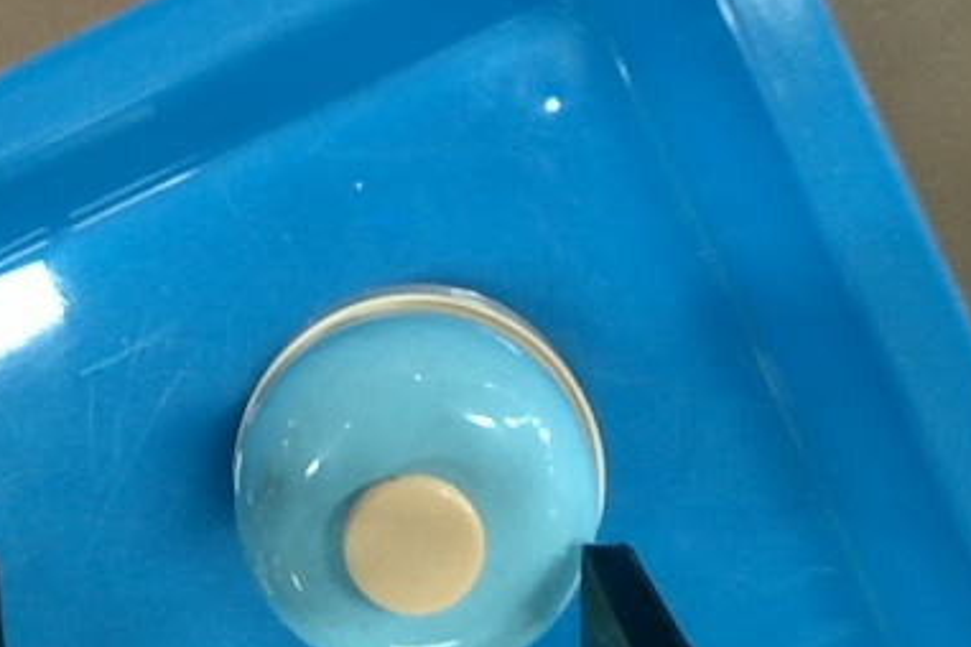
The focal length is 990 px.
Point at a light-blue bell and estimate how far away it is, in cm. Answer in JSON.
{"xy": [416, 520], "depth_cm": 13.8}
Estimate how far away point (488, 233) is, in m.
0.179
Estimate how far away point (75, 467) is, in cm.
18.5
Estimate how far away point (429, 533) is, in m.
0.138
